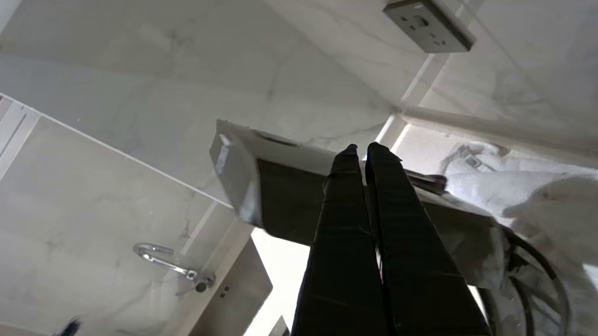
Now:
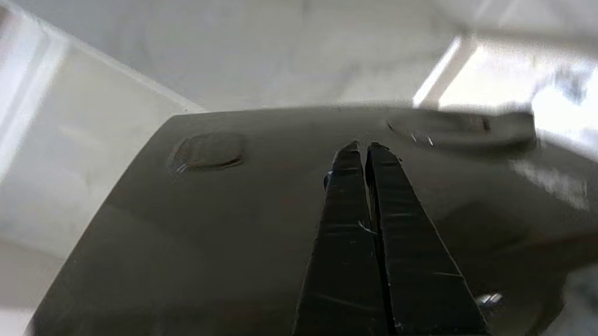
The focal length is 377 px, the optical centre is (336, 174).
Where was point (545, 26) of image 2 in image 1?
[451, 114]
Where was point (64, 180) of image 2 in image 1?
[23, 245]
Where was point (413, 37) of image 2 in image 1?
[356, 116]
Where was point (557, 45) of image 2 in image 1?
[460, 127]
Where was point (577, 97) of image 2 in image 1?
[473, 166]
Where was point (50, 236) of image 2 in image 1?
[1, 304]
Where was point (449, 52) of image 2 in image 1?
[385, 127]
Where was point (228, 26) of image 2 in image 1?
[205, 110]
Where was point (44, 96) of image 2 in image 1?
[11, 164]
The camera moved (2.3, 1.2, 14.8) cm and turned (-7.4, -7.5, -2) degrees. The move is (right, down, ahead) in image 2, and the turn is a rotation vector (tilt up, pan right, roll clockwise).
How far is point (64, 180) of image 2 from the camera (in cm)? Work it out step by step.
In image 1: (23, 245)
Lens distortion: small
Without the rotation = (23, 245) rotated by (7.4, 7.5, 2) degrees = (101, 182)
Parallax in x = 101 - 64 = 37 px
Pixels from centre = 101 - 336 = -235 px
Depth = (focal length * move right - pixels from centre * move ahead) / parallax = (377 * 2.3 - (-235) * 14.8) / 37 = (867.1 - (-3478)) / 37 = 4345.1 / 37 = 117.4 cm
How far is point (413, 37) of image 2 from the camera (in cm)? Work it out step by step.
In image 1: (356, 116)
Lens distortion: small
Without the rotation = (356, 116) rotated by (7.4, 7.5, 2) degrees = (411, 65)
Parallax in y = 65 - 37 = 28 px
Pixels from centre = 65 - 174 = -109 px
Depth = (focal length * move down - pixels from centre * move ahead) / parallax = (377 * 1.2 - (-109) * 14.8) / 28 = (452.4 - (-1613.2)) / 28 = 2065.6 / 28 = 73.8 cm
